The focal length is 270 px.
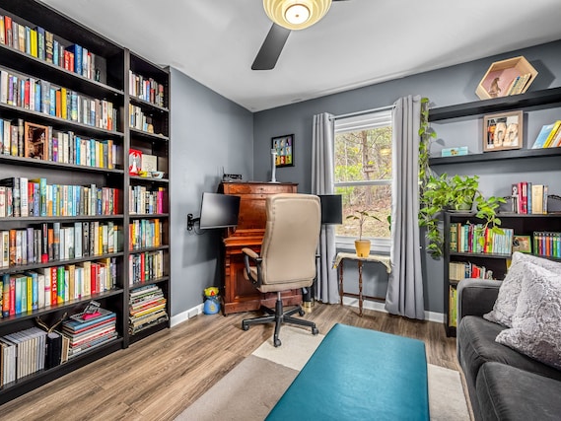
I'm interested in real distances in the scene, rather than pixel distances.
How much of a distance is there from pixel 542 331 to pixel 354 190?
2373 mm

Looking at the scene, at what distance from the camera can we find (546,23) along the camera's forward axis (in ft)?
6.94

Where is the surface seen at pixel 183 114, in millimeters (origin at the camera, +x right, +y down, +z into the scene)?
(-1040, -1024, 2842)

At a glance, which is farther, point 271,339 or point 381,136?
point 381,136

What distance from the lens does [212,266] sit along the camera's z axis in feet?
10.6

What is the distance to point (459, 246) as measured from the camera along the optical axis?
98.5 inches

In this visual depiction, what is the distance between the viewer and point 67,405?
1557 mm

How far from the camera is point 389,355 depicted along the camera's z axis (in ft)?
4.09

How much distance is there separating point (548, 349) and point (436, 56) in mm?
2523

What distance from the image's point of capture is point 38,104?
1.80 metres

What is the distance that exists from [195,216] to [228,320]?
3.90ft

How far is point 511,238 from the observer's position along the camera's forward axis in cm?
231

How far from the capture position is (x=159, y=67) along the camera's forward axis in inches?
99.7

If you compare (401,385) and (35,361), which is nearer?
(401,385)

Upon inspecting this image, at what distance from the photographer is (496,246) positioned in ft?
7.75

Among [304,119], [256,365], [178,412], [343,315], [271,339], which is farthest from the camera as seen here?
[304,119]

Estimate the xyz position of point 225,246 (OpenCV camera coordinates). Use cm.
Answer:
(-61, 40, 293)

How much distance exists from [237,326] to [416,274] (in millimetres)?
1900

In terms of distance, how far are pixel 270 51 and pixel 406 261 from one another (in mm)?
2340

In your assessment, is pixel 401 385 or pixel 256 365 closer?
pixel 401 385

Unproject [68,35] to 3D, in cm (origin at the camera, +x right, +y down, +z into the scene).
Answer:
(-163, -134, 201)

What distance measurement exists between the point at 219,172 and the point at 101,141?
4.42ft

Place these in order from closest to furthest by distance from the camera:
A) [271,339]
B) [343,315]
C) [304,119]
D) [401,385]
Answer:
[401,385]
[271,339]
[343,315]
[304,119]
